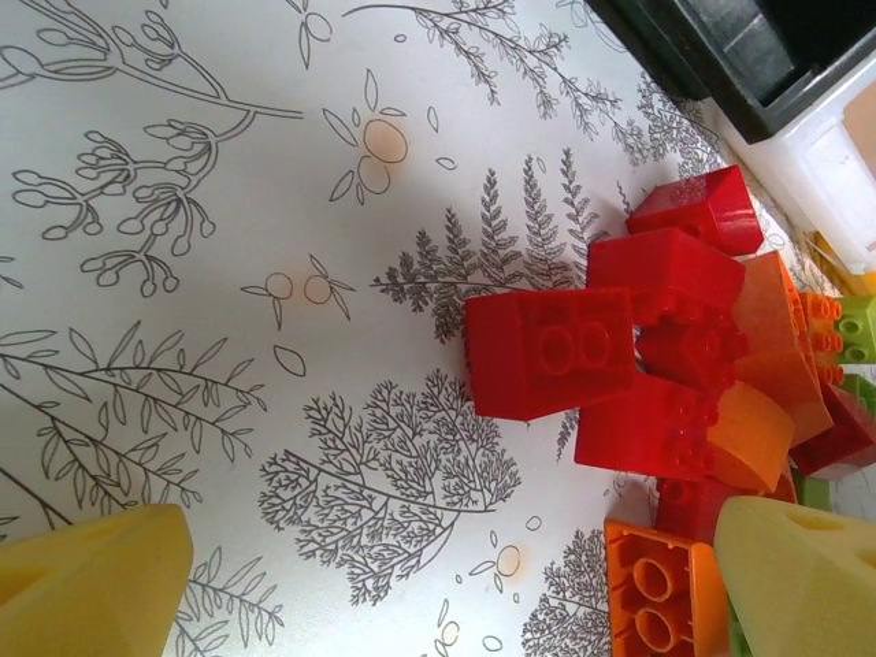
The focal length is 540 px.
breadth of the red brick (metres) ... 0.031
the red brick observed depth (metres) ... 0.139
